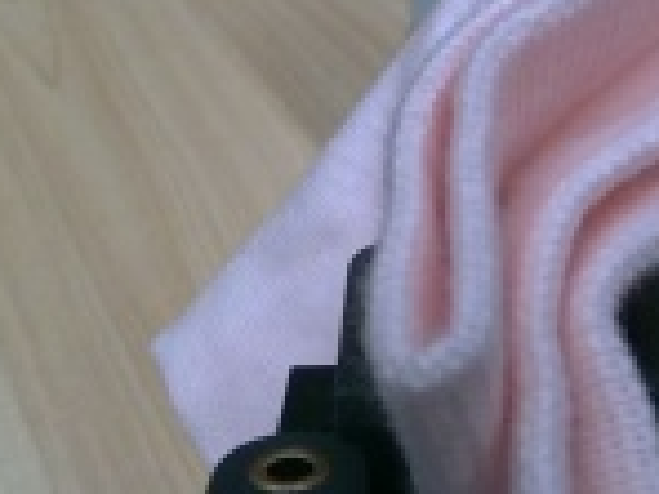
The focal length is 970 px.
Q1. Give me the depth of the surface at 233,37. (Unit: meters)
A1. 0.309m

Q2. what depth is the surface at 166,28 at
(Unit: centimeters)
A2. 31.4cm

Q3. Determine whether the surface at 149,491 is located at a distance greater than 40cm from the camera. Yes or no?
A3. no

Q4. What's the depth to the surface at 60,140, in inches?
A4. 11.2in

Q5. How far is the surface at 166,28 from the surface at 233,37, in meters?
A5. 0.022m

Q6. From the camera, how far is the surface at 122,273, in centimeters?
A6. 25.1cm

